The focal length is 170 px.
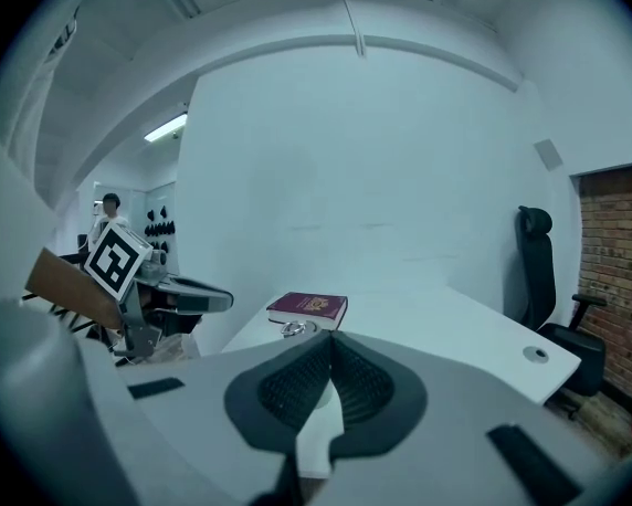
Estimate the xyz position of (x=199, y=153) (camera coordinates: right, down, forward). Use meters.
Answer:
(-0.631, -0.525, 0.722)

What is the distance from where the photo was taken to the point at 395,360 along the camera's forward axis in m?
0.07

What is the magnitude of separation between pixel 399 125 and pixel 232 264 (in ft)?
3.33

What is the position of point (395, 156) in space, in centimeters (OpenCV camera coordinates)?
(33.7, -42.2, 61.6)

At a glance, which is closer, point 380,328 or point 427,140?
point 380,328

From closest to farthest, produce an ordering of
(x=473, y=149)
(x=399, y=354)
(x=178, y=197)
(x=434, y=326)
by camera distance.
(x=399, y=354)
(x=434, y=326)
(x=473, y=149)
(x=178, y=197)

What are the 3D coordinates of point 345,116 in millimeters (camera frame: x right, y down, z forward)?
(122, -618, 620)

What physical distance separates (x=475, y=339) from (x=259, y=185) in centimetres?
92.9

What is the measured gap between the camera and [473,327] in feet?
1.07

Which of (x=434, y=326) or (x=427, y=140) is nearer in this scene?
(x=434, y=326)

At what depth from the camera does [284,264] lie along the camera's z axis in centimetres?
72.6

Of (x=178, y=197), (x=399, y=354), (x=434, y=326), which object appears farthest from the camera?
(x=178, y=197)

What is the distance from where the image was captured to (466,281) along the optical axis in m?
0.63

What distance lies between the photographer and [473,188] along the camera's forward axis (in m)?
0.58

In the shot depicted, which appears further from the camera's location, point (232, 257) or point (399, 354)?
point (232, 257)

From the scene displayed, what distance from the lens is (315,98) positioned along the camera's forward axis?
62.4cm

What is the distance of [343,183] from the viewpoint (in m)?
0.66

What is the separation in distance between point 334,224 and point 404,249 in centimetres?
32.1

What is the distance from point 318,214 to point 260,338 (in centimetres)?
49.9

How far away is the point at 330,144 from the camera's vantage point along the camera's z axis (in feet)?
2.11

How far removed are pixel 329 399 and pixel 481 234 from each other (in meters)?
0.93

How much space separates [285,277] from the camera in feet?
2.40

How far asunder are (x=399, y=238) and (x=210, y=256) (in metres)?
0.89
